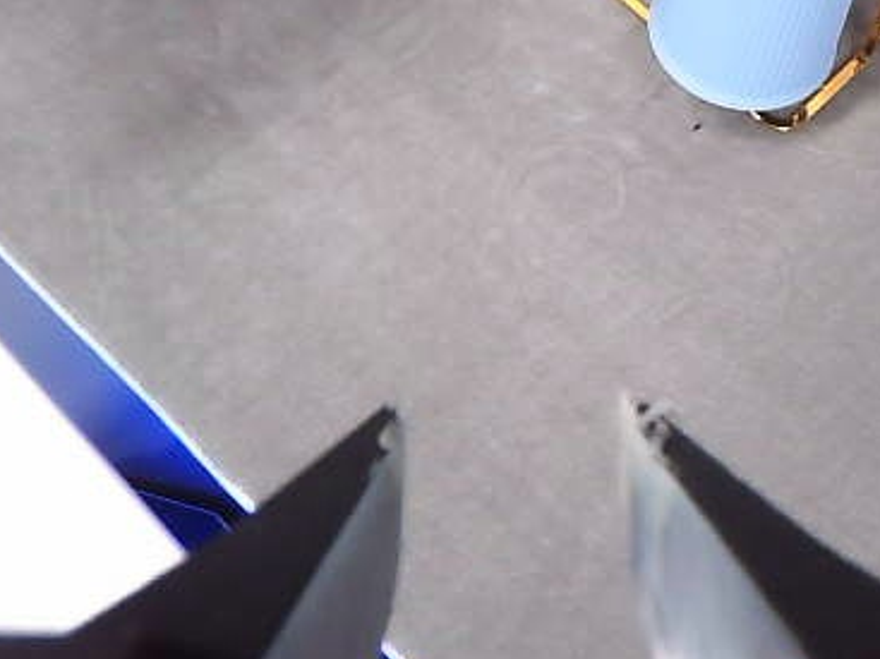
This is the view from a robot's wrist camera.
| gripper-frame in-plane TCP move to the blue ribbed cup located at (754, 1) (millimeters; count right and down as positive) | [84, -3] |
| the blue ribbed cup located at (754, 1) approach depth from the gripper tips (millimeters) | 307 |
